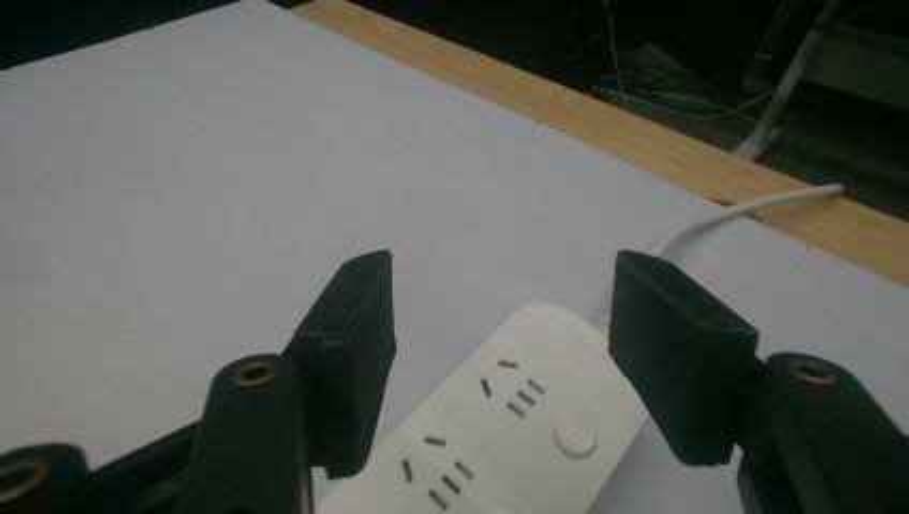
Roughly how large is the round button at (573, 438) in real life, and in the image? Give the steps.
Physical span ≈ 1.3 cm
Endpoints: (562, 450), (588, 425)
Apparent span = √((588 - 562)² + (450 - 425)²) = 36 px
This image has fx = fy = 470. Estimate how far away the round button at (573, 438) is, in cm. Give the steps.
Depth = focal length × physical span / apparent span = 470 × 1.3 / 36 = 17.0 cm
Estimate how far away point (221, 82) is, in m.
0.404
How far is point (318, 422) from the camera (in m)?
0.069
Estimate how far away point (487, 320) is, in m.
0.239
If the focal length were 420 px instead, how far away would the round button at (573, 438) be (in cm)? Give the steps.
Depth = focal length × physical span / apparent span = 420 × 1.3 / 36 = 15.2 cm
